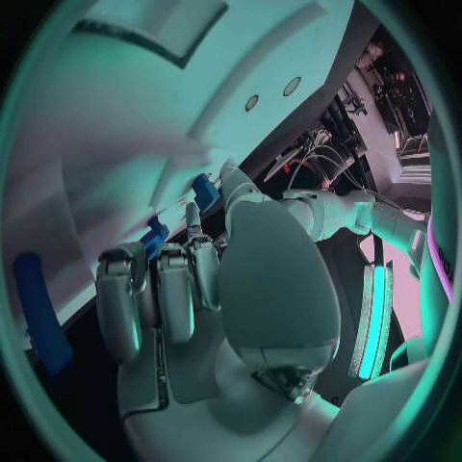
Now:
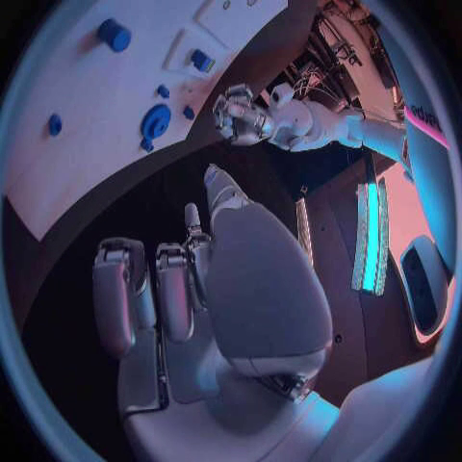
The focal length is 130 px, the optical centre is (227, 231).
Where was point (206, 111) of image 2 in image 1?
hidden
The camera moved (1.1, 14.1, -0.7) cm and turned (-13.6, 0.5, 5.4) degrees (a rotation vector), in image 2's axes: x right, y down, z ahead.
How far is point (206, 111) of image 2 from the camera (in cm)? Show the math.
Match in image 1: hidden, so can't triangulate
Estimated depth: about 31.3 cm
